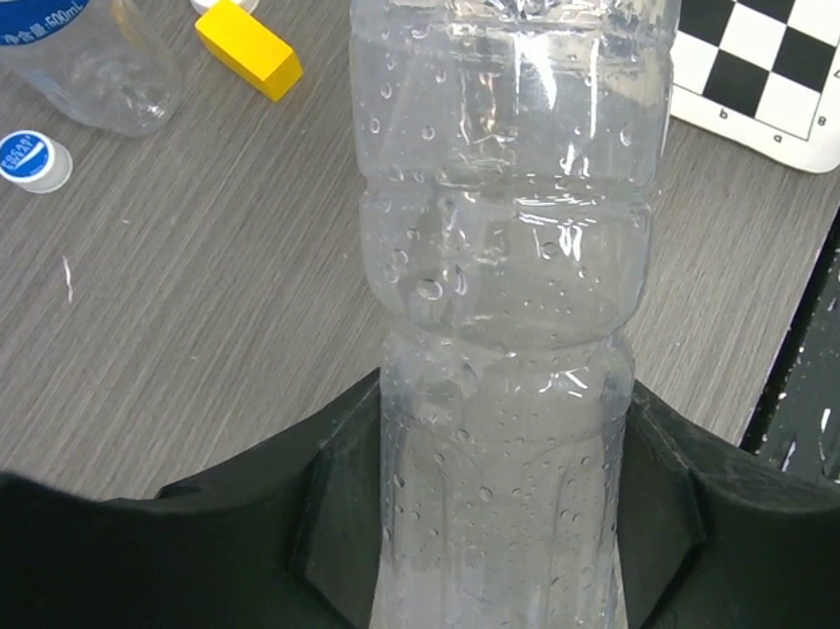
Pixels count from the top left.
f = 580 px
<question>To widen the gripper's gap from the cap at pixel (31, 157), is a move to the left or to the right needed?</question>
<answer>right</answer>
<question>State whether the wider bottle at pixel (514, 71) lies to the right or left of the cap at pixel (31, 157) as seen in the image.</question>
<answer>right</answer>
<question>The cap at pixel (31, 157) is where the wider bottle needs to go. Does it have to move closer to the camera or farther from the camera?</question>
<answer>farther</answer>
